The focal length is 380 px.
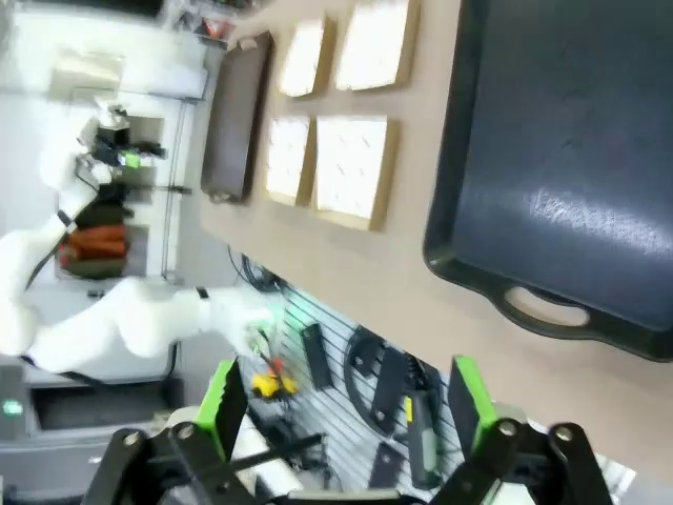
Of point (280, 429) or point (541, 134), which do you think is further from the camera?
point (280, 429)

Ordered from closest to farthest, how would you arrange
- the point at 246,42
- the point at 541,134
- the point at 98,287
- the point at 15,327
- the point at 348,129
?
1. the point at 541,134
2. the point at 348,129
3. the point at 15,327
4. the point at 246,42
5. the point at 98,287

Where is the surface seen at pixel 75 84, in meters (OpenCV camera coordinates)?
(-2.617, -1.758, 2.882)

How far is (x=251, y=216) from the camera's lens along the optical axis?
0.782 meters

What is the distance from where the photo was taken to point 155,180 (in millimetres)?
3730

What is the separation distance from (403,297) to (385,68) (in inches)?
12.15

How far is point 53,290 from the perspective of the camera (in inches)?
127.83

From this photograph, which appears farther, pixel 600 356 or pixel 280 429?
pixel 280 429

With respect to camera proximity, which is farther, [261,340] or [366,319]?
[261,340]

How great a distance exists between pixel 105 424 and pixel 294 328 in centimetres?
417.7

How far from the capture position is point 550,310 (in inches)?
12.25

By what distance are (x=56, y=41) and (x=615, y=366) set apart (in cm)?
445.3

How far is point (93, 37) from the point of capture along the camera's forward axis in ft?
9.252

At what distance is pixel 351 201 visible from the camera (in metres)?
0.529

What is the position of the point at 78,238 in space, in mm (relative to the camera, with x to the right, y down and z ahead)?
(-2568, -224, 3181)

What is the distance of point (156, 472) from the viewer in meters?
0.099

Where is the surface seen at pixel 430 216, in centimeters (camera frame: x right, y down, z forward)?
(9.9, -4.7, 39.5)

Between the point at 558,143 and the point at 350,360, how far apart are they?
568 millimetres

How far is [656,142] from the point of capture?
22.8cm

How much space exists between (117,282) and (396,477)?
3.951 metres

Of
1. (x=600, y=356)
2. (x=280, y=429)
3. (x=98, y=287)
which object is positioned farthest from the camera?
(x=98, y=287)

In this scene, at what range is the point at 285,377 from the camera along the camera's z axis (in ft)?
3.079

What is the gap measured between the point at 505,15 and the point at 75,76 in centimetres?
409.0
